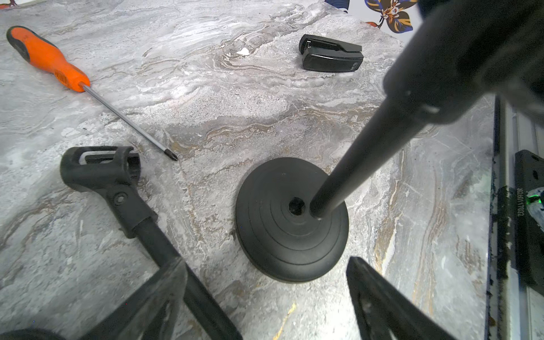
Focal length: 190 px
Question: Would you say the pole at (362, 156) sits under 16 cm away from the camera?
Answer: yes

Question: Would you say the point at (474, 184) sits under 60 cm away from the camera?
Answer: yes

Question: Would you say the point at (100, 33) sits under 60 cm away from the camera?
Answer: yes

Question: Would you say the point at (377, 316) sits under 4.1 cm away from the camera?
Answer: no

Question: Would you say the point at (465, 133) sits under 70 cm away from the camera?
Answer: yes

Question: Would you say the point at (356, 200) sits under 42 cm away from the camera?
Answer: yes

